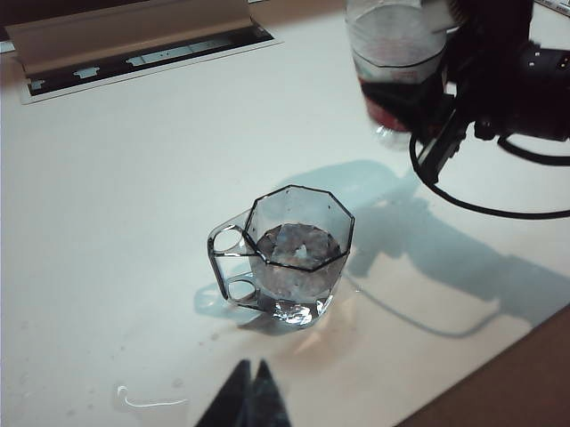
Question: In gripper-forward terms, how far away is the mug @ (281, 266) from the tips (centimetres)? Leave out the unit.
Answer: 16.0

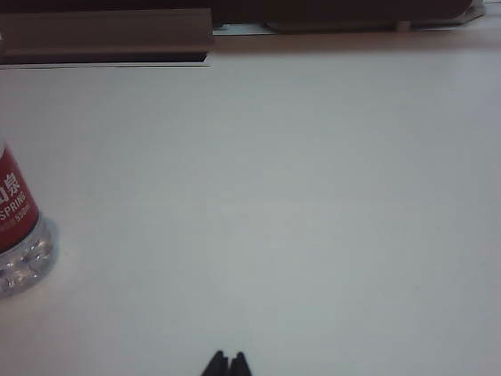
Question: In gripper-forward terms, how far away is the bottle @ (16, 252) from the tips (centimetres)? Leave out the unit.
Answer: 13.7

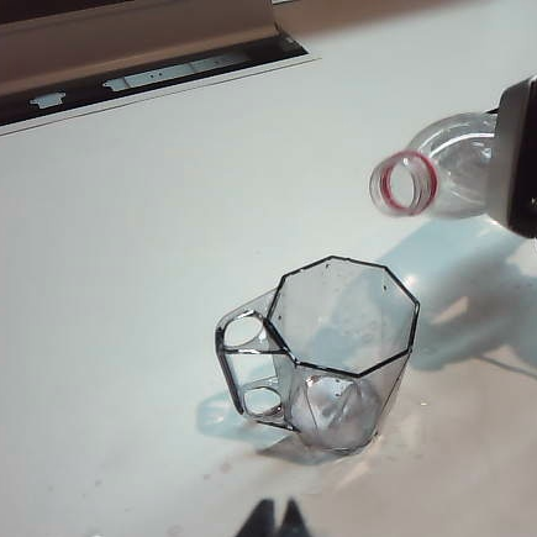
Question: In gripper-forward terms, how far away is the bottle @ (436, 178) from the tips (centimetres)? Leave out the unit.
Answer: 21.6

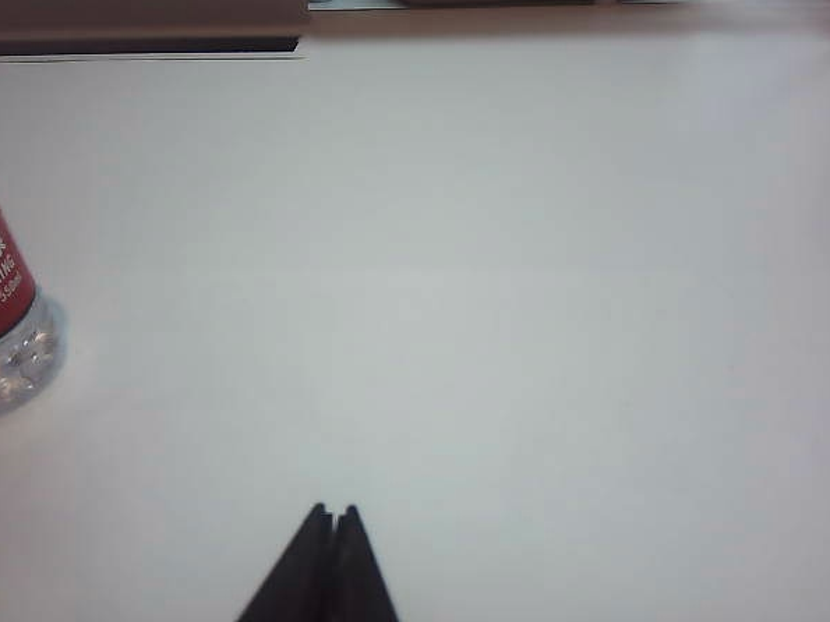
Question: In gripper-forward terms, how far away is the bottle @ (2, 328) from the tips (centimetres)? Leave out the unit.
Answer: 13.8

